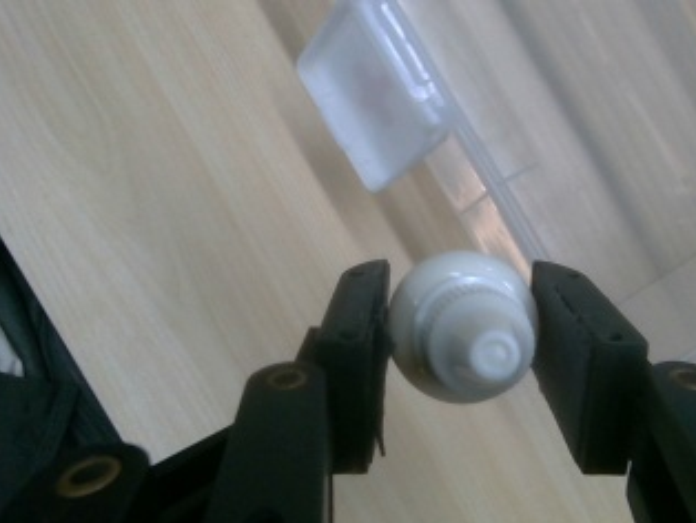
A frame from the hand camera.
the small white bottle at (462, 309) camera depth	3 inches
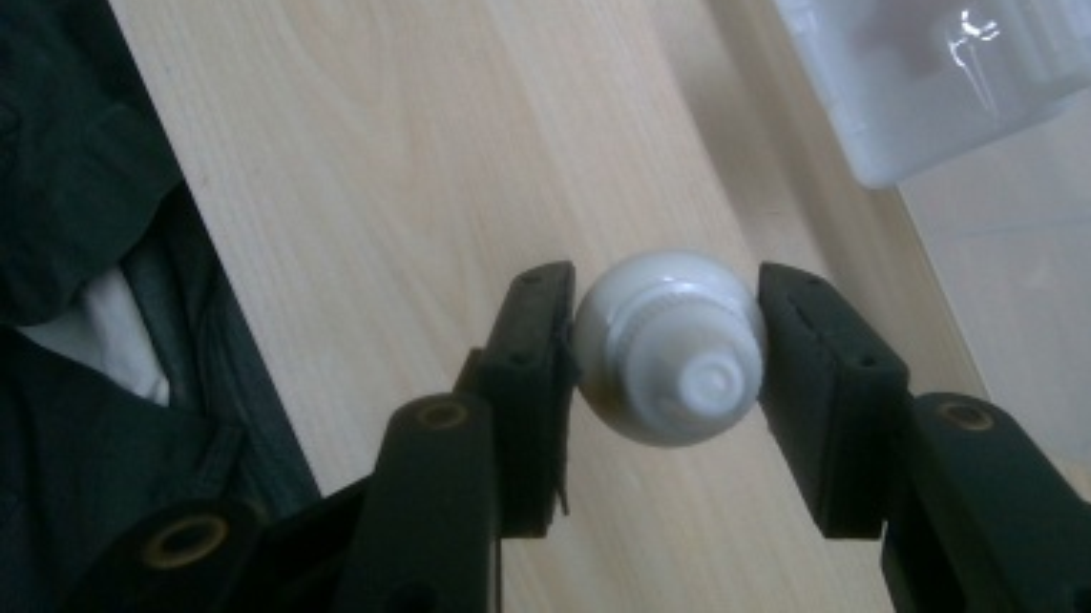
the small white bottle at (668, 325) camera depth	3 inches
